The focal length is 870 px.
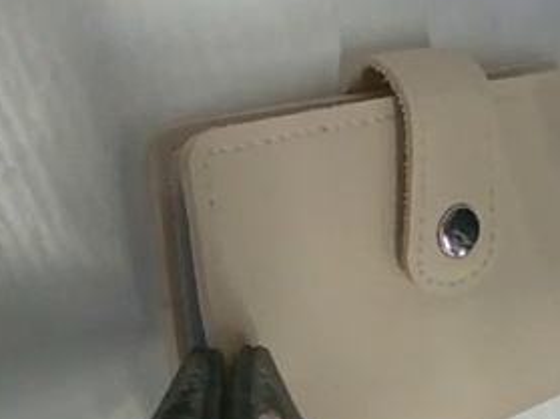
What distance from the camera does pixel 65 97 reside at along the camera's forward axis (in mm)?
135

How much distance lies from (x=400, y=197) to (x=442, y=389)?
4.1 cm

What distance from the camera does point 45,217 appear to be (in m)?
0.136

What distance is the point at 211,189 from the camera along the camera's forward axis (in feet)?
0.452

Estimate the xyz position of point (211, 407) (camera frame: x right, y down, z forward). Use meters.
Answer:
(-0.009, 0.026, 0.112)

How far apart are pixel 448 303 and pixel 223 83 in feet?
0.196

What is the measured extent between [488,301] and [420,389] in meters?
0.022

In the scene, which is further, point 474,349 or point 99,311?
point 474,349

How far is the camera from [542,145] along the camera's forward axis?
0.572ft

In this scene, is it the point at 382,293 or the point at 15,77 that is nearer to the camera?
the point at 15,77

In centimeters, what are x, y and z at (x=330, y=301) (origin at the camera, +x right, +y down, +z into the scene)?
(0.9, 1.6, 15.1)

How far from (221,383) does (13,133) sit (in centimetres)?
4.9

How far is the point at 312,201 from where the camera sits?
0.480 ft

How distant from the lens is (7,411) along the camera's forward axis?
0.449 feet

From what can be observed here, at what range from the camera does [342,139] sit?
14.8 centimetres

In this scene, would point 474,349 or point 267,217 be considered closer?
point 267,217

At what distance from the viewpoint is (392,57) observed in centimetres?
16.1

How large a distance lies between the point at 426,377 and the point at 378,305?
0.020 metres

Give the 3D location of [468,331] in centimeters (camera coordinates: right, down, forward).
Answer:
(3.7, 2.4, 17.1)

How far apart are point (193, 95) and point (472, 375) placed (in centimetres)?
7.9

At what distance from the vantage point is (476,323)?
0.561 ft
